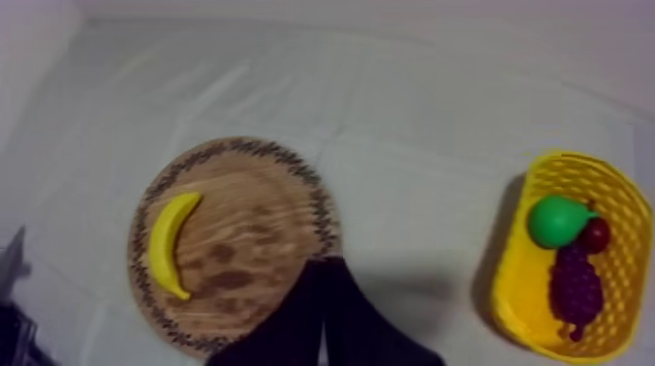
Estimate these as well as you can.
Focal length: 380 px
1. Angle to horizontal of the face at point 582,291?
About 16°
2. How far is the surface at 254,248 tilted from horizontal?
About 2°
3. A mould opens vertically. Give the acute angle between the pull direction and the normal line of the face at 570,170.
About 85°
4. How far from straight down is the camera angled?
About 24°
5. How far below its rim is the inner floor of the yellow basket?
About 106 mm
